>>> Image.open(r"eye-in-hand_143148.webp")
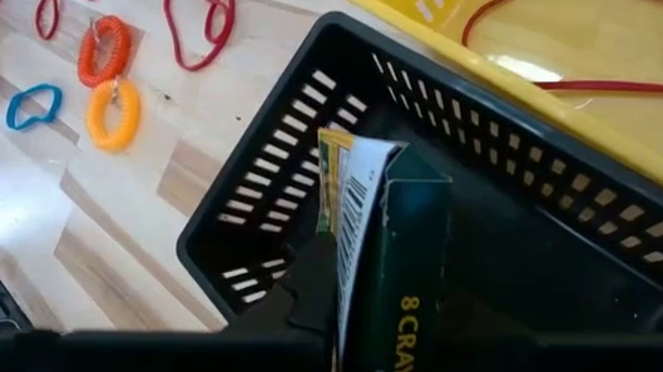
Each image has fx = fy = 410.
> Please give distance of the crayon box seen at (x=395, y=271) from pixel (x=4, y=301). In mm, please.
approx 383 mm
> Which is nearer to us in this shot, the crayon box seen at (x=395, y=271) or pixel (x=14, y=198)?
The crayon box seen at (x=395, y=271) is nearer.
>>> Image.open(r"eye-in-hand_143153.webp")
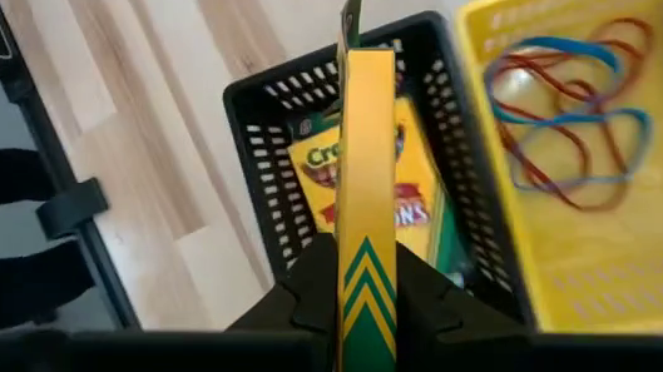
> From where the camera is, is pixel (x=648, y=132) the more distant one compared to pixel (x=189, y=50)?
no
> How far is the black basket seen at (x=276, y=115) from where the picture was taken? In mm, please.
I'd say 231 mm.
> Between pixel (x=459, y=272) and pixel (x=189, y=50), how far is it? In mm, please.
About 213 mm apart.
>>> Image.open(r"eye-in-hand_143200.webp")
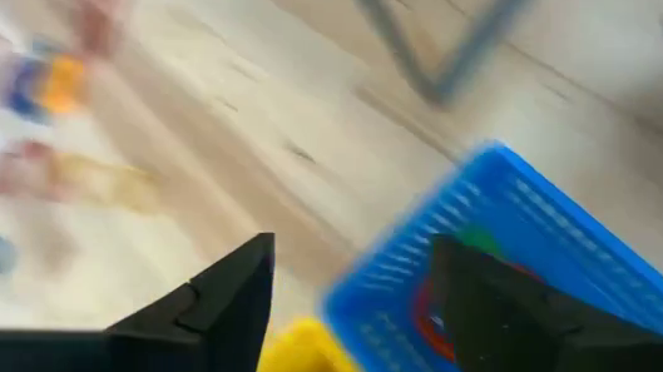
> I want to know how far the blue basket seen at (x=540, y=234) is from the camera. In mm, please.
It's about 212 mm away.
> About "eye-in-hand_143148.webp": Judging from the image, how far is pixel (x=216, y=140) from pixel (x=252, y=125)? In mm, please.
Just about 86 mm.
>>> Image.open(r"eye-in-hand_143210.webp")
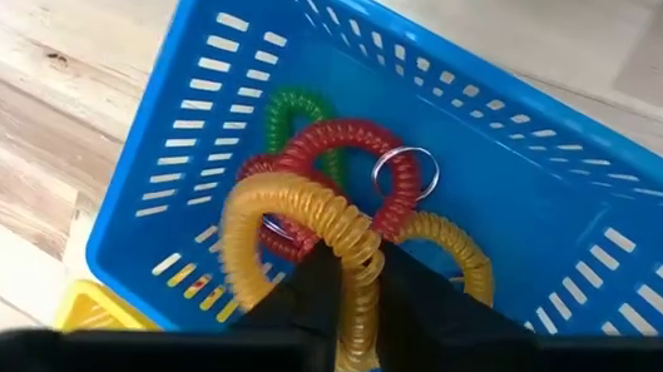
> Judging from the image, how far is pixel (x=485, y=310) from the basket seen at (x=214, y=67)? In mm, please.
Roughly 100 mm.
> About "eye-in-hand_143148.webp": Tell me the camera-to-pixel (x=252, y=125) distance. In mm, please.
About 154 mm.
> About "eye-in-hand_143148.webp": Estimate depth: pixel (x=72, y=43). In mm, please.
About 316 mm from the camera.
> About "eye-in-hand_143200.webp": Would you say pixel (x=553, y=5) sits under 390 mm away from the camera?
yes
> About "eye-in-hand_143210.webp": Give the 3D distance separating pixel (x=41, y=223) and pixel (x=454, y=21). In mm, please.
Approximately 218 mm.
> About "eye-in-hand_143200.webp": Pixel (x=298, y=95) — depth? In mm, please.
Pixel (x=298, y=95) sits about 277 mm away.
